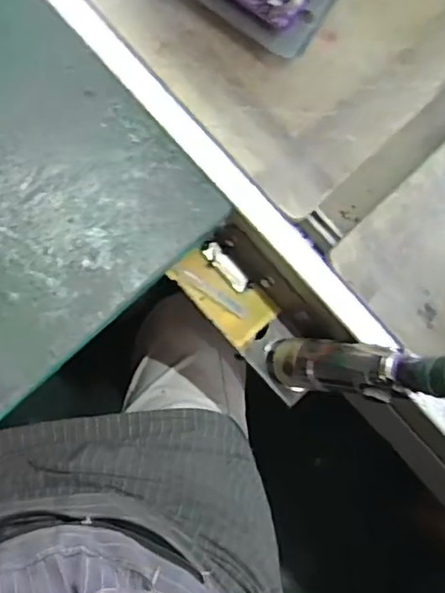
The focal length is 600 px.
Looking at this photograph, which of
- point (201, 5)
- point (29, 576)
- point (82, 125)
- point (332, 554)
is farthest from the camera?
point (332, 554)

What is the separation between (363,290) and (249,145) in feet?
0.473

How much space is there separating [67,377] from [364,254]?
2.572ft

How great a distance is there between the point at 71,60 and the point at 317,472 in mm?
1001

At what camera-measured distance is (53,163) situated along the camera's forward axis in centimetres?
43.5

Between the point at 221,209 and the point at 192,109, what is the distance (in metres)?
0.086

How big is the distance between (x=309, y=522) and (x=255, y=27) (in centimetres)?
108.2

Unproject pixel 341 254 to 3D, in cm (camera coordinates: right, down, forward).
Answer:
(9.1, -3.2, 48.9)

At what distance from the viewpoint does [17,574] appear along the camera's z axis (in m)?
0.394

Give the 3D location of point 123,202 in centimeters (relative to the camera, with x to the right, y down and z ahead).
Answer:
(-7.6, -7.0, 44.4)

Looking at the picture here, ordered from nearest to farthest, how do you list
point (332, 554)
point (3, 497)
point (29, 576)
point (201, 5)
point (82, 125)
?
point (29, 576)
point (82, 125)
point (201, 5)
point (3, 497)
point (332, 554)

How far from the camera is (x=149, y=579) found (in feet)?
1.383

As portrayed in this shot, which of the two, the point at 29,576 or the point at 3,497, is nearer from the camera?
the point at 29,576

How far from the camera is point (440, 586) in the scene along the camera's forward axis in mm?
1071

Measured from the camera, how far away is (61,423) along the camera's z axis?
0.598 m

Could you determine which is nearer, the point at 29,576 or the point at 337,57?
the point at 29,576

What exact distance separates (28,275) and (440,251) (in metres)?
0.327

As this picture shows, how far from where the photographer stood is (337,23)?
524 millimetres

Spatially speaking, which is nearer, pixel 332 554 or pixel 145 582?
pixel 145 582

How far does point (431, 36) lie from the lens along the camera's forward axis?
0.539 metres

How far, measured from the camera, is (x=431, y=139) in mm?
585

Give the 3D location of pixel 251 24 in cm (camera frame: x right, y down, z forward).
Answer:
(2.0, -21.1, 48.2)

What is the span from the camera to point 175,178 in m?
0.454
